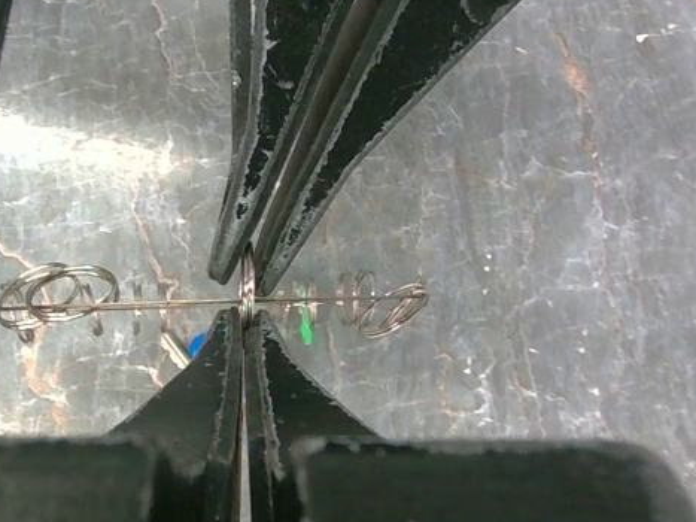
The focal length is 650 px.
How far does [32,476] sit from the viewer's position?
3.1cm

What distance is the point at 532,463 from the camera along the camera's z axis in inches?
1.39

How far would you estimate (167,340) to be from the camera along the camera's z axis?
0.34 metres

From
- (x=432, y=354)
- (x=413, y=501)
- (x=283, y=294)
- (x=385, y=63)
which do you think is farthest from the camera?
(x=432, y=354)

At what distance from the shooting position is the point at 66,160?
1.063ft

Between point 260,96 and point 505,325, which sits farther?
point 505,325

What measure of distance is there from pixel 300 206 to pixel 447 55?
4.0 centimetres

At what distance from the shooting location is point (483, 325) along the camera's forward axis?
15.43 inches

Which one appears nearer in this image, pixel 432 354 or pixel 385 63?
pixel 385 63

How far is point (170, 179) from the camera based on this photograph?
0.34 metres

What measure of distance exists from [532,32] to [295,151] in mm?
340

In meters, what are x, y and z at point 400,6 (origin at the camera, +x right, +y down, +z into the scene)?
(0.008, -0.040, 0.102)

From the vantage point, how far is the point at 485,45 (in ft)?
1.32

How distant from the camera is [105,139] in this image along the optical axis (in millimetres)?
331

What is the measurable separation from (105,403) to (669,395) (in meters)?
0.34

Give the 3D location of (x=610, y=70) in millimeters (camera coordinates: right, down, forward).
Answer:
(162, -120, 429)

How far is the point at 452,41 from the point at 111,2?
29.3 cm

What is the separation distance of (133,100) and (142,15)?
0.159ft

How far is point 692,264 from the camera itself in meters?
0.44

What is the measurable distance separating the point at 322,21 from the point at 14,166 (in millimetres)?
271

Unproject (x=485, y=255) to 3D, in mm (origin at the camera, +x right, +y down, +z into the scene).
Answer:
(78, -3, 395)

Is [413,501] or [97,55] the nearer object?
[413,501]

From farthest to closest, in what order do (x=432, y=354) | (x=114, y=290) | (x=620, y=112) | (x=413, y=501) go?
(x=620, y=112)
(x=432, y=354)
(x=114, y=290)
(x=413, y=501)
